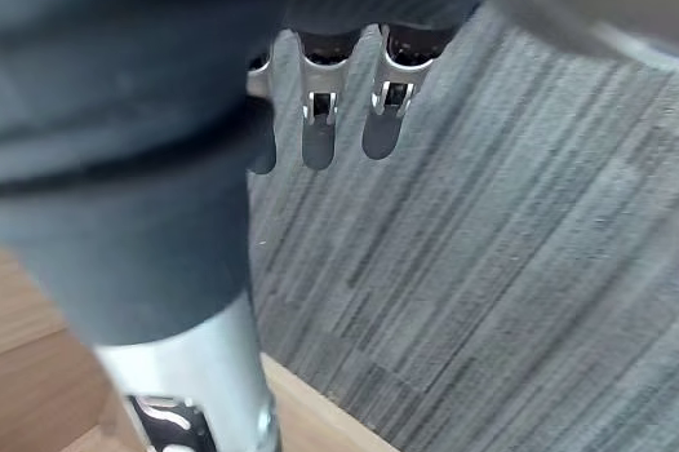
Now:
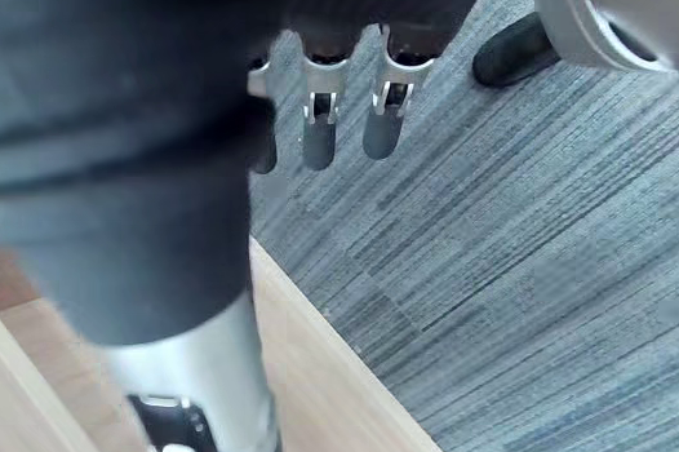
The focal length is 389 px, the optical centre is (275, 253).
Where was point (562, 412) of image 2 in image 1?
[582, 444]
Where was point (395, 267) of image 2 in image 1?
[381, 338]
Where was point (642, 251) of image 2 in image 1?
[598, 274]
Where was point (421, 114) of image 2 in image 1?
[359, 198]
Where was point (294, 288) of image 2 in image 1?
[294, 378]
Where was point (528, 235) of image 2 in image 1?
[490, 283]
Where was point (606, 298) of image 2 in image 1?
[582, 325]
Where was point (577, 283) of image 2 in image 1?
[550, 317]
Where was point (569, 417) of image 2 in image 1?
[592, 447]
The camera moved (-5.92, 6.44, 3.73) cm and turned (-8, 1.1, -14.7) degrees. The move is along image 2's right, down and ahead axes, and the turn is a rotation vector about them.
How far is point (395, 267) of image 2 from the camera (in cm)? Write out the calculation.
In image 1: (381, 338)
Lens distortion: small
Corrected for the turn = (381, 338) rotated by (8, -1.1, 14.7) degrees = (353, 305)
Parallax in x = 353 - 395 = -42 px
Pixels from centre = 353 - 275 = 78 px
Depth = (focal length · move right - pixels from centre · move ahead) / parallax = (389 · (-5.92) - 78 · 3.73) / (-42) = (-2302.88 - 290.94) / (-42) = -2593.82 / (-42) = 61.8 cm
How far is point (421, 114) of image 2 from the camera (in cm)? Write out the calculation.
In image 1: (359, 198)
Lens distortion: small
Corrected for the turn = (359, 198) rotated by (8, -1.1, 14.7) degrees = (372, 165)
Parallax in y = 165 - 114 = 51 px
Pixels from centre = 165 - 253 = -88 px
Depth = (focal length · move down - pixels from centre · move ahead) / parallax = (389 · 6.44 - (-88) · 3.73) / 51 = (2505.16 - (-328.24)) / 51 = 2833.4 / 51 = 55.6 cm
